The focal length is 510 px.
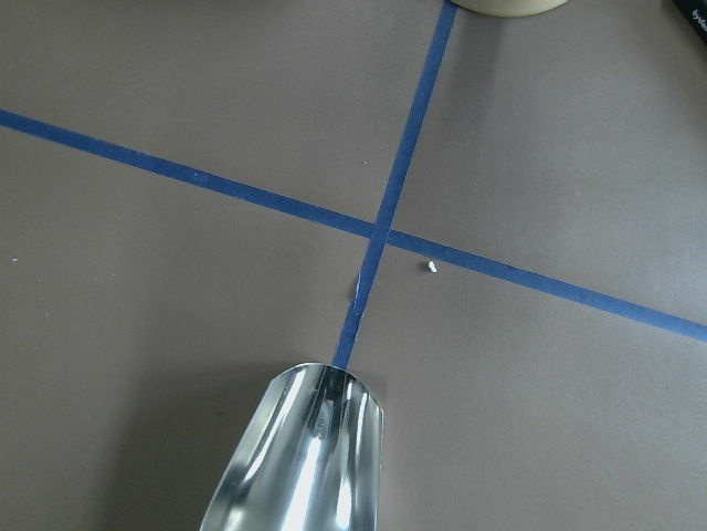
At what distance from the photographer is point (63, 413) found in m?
0.318

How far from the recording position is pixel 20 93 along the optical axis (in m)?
0.323

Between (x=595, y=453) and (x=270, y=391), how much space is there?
0.211 m

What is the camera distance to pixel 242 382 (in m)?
0.322

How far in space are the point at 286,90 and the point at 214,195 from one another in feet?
0.268

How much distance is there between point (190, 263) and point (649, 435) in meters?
0.313

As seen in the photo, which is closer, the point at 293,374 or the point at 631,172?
the point at 293,374

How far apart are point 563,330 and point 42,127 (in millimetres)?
357

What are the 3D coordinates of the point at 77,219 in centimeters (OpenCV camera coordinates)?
(-17.5, -2.8, 32.2)

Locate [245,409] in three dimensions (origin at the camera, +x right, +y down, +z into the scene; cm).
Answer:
(-6.9, 9.2, 32.1)

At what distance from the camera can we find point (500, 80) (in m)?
0.332

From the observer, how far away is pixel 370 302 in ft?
1.068

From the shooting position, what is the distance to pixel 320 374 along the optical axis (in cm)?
31.5

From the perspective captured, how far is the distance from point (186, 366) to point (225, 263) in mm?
69

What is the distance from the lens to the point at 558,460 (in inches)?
12.82

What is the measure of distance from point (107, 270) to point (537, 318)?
275mm

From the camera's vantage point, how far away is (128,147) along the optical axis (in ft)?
1.064

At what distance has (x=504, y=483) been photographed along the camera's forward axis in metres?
0.324

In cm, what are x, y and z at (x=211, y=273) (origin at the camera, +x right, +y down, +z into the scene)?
(-9.1, 0.6, 32.3)
